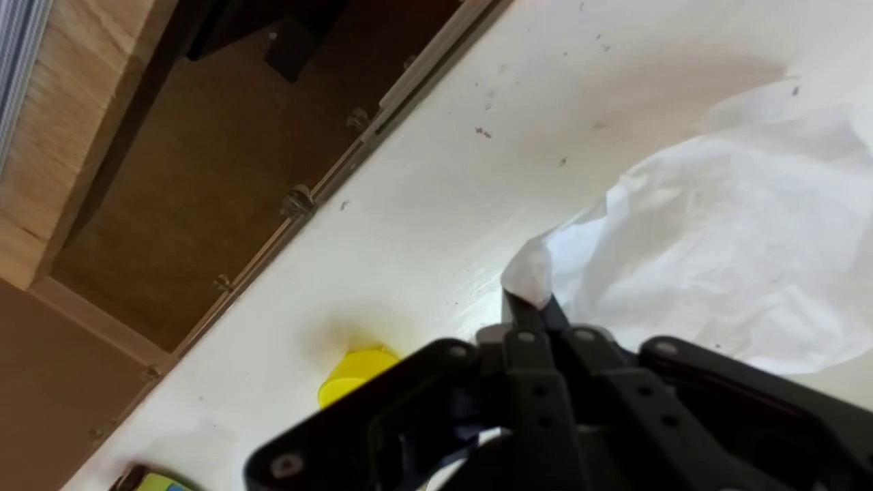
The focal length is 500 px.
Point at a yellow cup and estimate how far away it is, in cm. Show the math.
Position in the image: (365, 363)
Edges: (318, 391), (385, 350)
Span in the image = √((385 - 318)² + (391 - 350)²) = 79 px
Physical span ≈ 4.8 cm
Depth = focal length · physical span / span in the image = 500 · 4.8 / 79 = 30.4 cm
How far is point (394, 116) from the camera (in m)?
0.238
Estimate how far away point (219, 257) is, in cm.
158.0
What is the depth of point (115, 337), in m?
1.842
